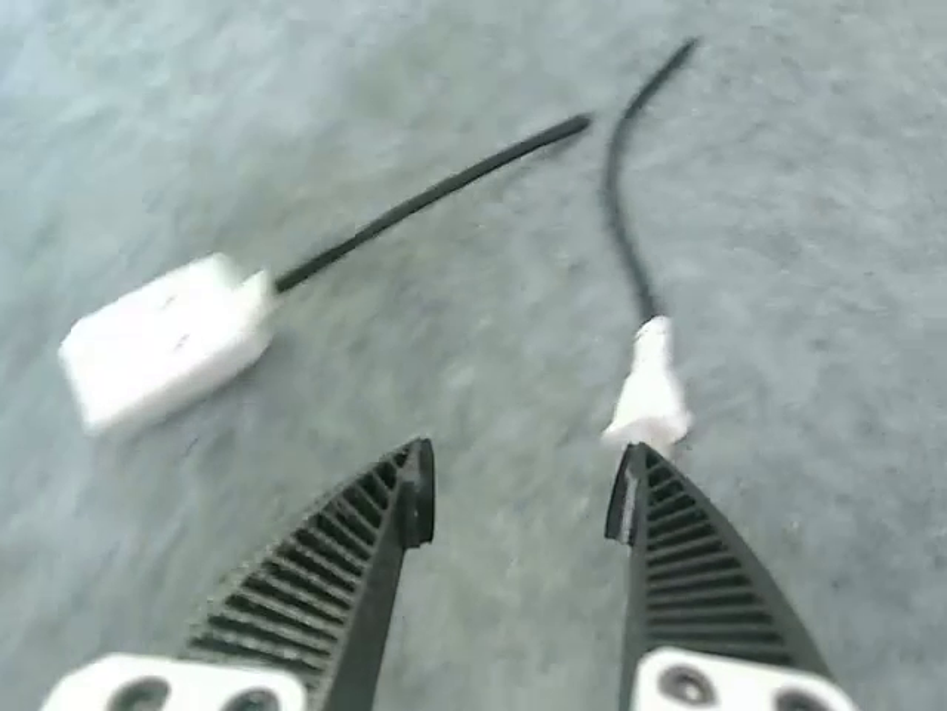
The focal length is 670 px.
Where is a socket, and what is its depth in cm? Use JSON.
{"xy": [164, 341], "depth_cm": 19.3}
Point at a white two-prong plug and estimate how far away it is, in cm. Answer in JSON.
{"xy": [650, 391], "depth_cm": 19.7}
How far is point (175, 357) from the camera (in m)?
0.191
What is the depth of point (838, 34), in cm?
27.8
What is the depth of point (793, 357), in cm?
21.8
